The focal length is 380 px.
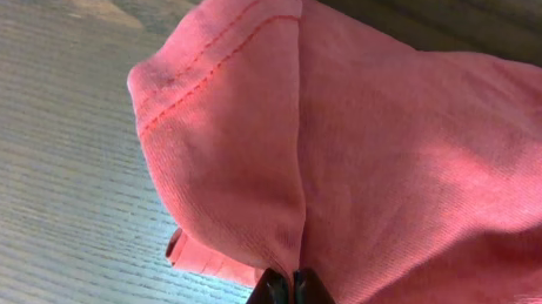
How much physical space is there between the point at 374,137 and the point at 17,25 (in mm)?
169

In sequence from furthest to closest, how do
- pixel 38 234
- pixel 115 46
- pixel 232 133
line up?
pixel 38 234 > pixel 115 46 > pixel 232 133

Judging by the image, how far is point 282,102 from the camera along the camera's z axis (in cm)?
14.6

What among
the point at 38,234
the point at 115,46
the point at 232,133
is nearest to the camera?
the point at 232,133

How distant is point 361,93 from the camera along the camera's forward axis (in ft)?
0.53

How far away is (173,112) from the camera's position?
0.14 meters

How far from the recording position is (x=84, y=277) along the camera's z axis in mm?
205

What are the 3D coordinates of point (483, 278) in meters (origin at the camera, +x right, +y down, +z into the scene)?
(0.092, 0.055, 0.159)

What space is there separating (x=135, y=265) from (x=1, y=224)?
0.07m

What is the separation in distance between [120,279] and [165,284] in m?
0.02

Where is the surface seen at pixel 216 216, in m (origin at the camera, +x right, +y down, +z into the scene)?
(-0.018, 0.022, 0.130)

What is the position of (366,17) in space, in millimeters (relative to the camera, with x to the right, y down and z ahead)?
(41, -58, 161)

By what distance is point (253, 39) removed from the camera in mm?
144

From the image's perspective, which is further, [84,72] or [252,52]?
[84,72]

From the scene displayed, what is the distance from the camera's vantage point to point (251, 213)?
132 mm

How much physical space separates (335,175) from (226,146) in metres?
0.05

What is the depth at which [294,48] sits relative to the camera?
149mm

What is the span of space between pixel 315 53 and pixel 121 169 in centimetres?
10.8

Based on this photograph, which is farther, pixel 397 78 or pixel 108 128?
pixel 108 128

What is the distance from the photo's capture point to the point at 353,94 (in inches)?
6.32

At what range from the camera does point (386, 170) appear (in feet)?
0.52

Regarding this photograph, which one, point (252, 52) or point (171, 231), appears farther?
point (171, 231)

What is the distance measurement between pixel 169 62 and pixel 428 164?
112mm
